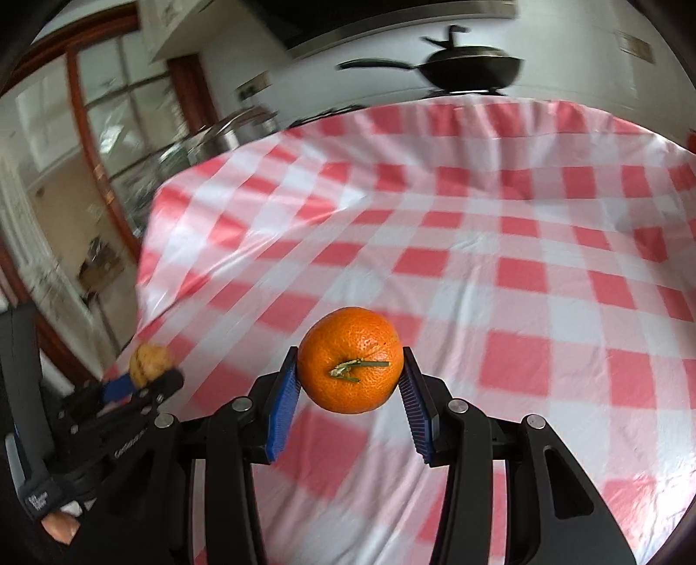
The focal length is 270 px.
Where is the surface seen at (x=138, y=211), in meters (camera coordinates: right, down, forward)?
(-1.226, -0.450, 1.160)

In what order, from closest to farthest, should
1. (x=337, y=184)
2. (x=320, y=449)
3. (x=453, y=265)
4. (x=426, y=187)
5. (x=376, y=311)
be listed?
1. (x=320, y=449)
2. (x=376, y=311)
3. (x=453, y=265)
4. (x=426, y=187)
5. (x=337, y=184)

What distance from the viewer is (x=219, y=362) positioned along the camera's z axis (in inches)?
9.46

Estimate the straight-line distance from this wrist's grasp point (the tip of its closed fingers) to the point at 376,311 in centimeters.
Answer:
12.2

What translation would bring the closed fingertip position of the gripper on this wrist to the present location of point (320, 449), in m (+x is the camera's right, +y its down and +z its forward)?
(-0.020, 0.070, 0.025)

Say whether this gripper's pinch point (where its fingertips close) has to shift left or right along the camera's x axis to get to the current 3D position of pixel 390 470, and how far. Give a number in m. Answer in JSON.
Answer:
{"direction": "right", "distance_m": 0.024}

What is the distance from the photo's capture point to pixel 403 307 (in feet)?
0.80

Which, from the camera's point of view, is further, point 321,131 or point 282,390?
point 321,131

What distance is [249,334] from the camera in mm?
264

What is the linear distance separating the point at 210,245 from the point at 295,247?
0.468 feet

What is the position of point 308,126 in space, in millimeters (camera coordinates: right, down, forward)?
(-83, -329, 470)

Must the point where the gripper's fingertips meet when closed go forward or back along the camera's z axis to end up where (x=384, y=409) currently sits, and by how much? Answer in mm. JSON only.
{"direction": "forward", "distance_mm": 39}

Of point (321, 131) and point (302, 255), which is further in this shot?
point (321, 131)

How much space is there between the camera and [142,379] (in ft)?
0.50

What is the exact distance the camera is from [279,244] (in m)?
0.42

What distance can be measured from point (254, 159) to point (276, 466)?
0.48m

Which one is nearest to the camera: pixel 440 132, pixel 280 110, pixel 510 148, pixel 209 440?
pixel 209 440

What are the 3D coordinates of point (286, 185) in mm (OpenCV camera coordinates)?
(-111, -183, 442)

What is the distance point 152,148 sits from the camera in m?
1.22

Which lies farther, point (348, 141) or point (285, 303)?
point (348, 141)

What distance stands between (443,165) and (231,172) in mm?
364

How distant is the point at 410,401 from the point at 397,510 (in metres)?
0.09

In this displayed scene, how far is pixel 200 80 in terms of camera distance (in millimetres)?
1078

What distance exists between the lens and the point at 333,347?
97mm

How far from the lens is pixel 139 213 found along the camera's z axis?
116.2 cm

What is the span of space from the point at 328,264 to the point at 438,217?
0.17 meters

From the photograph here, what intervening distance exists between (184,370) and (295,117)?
4.029ft
